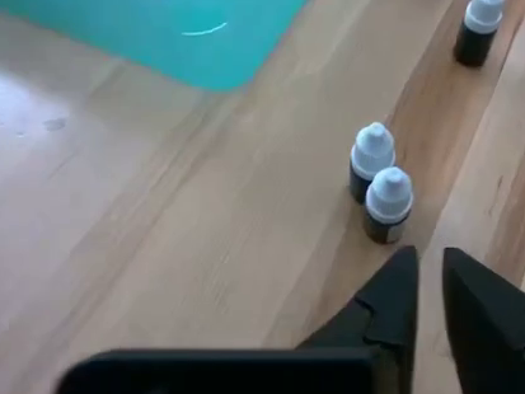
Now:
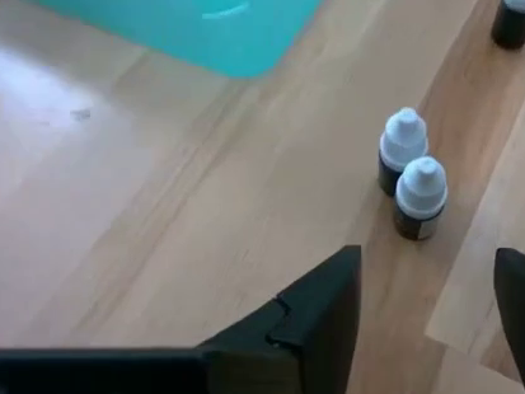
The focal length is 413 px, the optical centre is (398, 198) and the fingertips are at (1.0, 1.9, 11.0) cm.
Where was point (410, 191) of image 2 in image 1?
[379, 198]
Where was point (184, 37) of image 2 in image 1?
[163, 52]
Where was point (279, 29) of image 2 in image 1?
[254, 46]
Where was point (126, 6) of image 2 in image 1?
[105, 21]
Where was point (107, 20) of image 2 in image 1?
[83, 33]
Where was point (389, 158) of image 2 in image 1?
[360, 167]
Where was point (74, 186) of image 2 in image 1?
[49, 195]
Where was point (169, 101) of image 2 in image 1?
[145, 112]
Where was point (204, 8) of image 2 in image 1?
[184, 27]
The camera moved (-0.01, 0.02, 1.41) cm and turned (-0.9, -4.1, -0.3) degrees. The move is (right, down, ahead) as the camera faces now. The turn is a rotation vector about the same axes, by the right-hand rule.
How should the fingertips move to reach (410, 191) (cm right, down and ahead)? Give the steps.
Match in image 1: (379, 198)
Lens distortion: small
Without the rotation = (379, 198) rotated by (0.9, 4.1, 0.3) degrees = (409, 191)
Shift in x = 409 - 410 = -1 px, too small to triangulate
Depth ~ 13.6 cm
Right of the camera = (x - centre x) * depth / focal length = (410 - 398) * 13.6 / 413 = 0.4 cm
Down from the camera = (y - centre y) * depth / focal length = (191 - 198) * 13.6 / 413 = -0.2 cm
Offset = (right, down, depth) - fingertips = (0.4, -0.2, 13.6) - (1.0, 1.9, 11.0) = (-0.6, -2.1, 2.6) cm
Would the fingertips close on that exact spot? no
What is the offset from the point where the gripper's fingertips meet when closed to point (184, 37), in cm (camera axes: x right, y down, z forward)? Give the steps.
Match in image 1: (163, 52)
Lens distortion: small
Without the rotation = (163, 52) rotated by (0.9, 4.1, 0.3) degrees = (200, 49)
Shift in x = 200 - 184 = 16 px
Pixels from centre = 200 - 398 = -198 px
Depth = (focal length * move right - pixels from centre * move ahead) / shift = (413 * (-0.01) - (-198) * 1.41) / 16 = (-4.13 - (-279.18)) / 16 = 275.05 / 16 = 17.2 cm
Right of the camera = (x - centre x) * depth / focal length = (184 - 398) * 17.2 / 413 = -8.9 cm
Down from the camera = (y - centre y) * depth / focal length = (37 - 198) * 17.2 / 413 = -6.7 cm
Offset = (right, down, depth) - fingertips = (-8.9, -6.7, 17.2) - (1.0, 1.9, 11.0) = (-9.9, -8.6, 6.2) cm
Would the fingertips close on that exact spot? no
